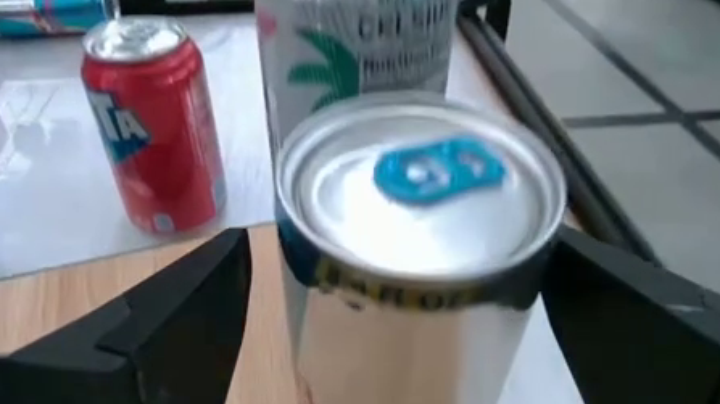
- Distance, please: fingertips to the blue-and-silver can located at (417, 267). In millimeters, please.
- 30 millimeters
